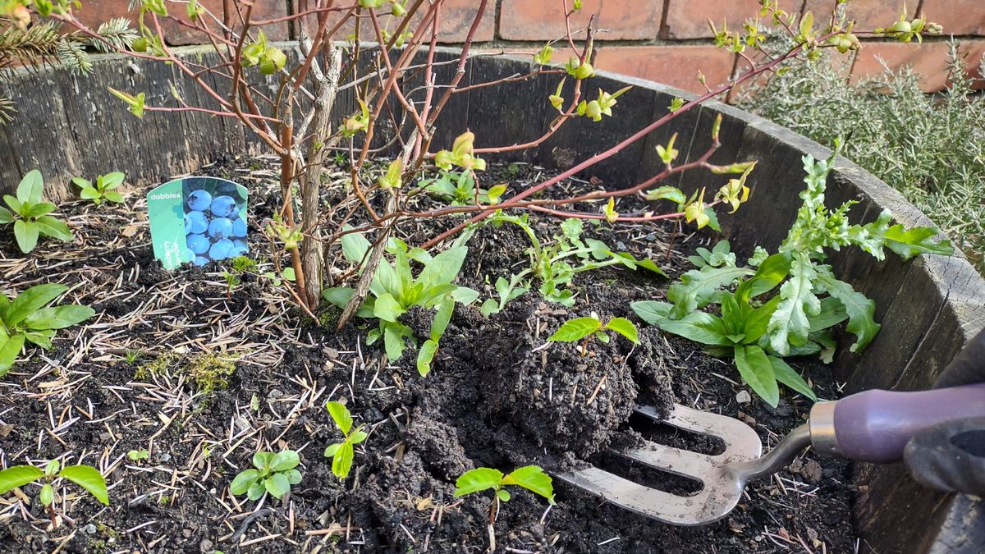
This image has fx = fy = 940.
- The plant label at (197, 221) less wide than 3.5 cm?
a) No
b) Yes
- a
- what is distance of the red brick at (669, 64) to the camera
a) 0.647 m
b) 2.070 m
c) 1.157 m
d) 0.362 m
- c
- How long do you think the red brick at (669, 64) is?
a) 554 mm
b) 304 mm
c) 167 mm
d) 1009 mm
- c
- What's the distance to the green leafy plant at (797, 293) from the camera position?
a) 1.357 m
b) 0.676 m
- b
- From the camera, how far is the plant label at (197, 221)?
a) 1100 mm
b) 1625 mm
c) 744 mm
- c
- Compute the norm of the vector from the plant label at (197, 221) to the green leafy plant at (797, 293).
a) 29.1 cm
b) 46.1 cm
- b
